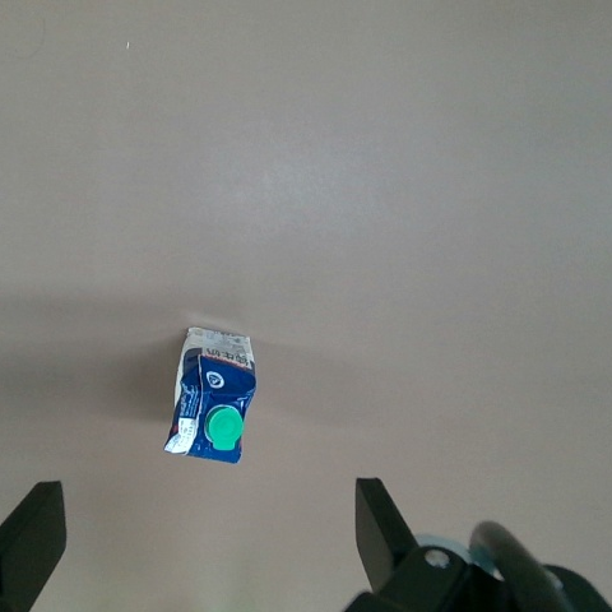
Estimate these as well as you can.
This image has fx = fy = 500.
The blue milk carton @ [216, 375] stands 20.3 centimetres high.
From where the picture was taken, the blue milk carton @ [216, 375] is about 43.3 centimetres away.
